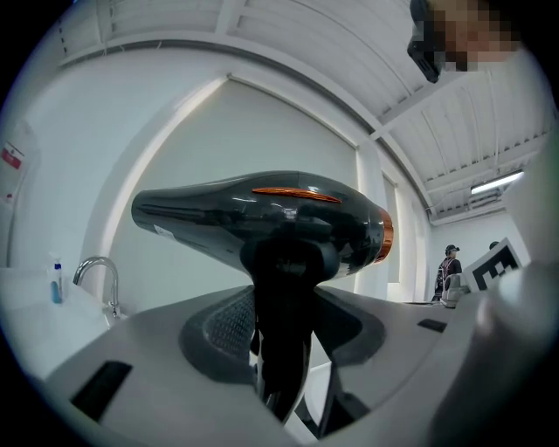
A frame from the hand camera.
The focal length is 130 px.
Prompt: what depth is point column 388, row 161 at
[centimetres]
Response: About 130.0 centimetres.

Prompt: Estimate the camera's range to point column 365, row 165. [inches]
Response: Roughly 45.1 inches.

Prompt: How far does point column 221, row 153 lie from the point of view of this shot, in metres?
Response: 0.625 metres or so.

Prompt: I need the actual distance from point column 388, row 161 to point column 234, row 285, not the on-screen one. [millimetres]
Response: They're about 2034 millimetres apart.

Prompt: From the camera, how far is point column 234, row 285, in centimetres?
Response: 54.3 centimetres.

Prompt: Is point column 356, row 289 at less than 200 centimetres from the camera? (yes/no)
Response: yes

